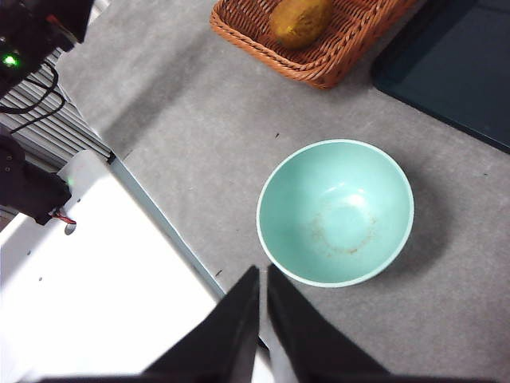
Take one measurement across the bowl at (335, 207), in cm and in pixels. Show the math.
Physical span ≈ 12.0 cm
Edge pixels: (256, 213), (413, 213)
Span in pixels = 413 − 256 = 157 px
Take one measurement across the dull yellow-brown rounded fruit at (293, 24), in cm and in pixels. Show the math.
Physical span ≈ 6.5 cm
Edge pixels: (270, 24), (328, 24)
Span in pixels = 328 − 270 = 58 px
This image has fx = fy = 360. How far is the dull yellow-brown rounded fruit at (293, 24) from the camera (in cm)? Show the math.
Depth = focal length × physical span / span in pixels = 360 × 6.5 / 58 = 40.3 cm
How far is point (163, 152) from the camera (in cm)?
45.0
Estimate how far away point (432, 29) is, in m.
0.366
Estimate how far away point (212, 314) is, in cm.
8.8
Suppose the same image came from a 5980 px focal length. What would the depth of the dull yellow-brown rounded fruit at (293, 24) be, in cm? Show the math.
Depth = focal length × physical span / span in pixels = 5980 × 6.5 / 58 = 670.2 cm
